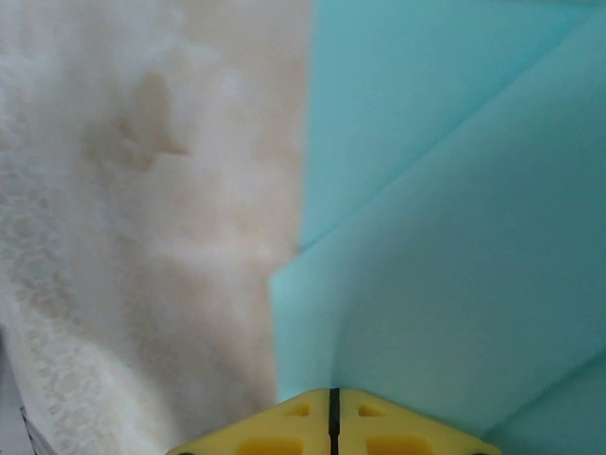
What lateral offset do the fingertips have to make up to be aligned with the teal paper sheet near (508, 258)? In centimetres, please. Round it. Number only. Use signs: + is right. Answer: 3
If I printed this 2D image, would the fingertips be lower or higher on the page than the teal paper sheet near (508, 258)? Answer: lower
